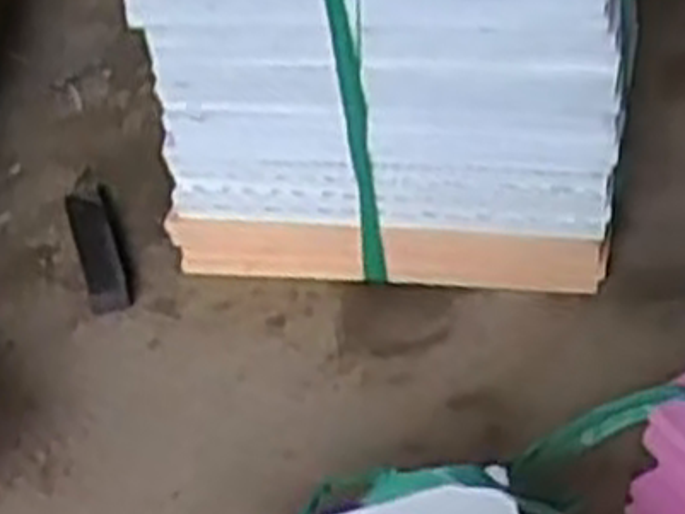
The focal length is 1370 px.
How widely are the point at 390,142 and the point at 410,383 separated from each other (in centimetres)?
15.1

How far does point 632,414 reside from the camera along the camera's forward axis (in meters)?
0.70

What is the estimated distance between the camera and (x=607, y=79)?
80.7 centimetres

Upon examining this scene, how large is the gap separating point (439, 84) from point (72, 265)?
29.7 centimetres

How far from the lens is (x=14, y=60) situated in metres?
1.18

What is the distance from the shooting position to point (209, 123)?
0.88m

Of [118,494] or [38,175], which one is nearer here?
[118,494]

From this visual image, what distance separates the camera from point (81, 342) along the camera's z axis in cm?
89.5

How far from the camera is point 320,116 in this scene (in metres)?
0.85

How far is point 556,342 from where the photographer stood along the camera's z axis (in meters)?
0.88

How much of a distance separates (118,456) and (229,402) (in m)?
0.07

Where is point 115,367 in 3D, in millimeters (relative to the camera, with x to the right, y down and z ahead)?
(-144, 70, 873)

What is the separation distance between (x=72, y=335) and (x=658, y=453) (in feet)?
1.30

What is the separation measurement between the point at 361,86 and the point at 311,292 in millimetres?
155

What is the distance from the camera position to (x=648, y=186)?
960mm

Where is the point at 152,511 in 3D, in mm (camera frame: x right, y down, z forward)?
(-108, 145, 784)

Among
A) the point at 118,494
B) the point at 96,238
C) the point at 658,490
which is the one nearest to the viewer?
the point at 658,490

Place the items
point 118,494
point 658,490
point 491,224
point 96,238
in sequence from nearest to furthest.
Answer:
point 658,490, point 118,494, point 491,224, point 96,238

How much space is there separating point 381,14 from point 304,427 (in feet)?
0.81

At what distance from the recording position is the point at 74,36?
1225 millimetres

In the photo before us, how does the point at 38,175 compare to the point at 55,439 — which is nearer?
the point at 55,439

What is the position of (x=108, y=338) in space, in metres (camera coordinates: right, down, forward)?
(-0.151, 0.053, 0.893)
